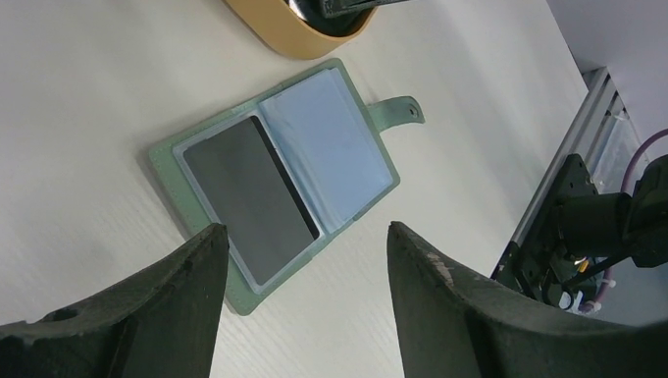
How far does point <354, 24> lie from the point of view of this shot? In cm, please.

26.6

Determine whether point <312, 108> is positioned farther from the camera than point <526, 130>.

No.

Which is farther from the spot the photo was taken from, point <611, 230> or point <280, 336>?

point <611, 230>

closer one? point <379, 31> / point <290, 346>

point <290, 346>

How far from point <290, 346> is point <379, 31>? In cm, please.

24.3

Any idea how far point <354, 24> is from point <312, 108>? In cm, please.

5.9

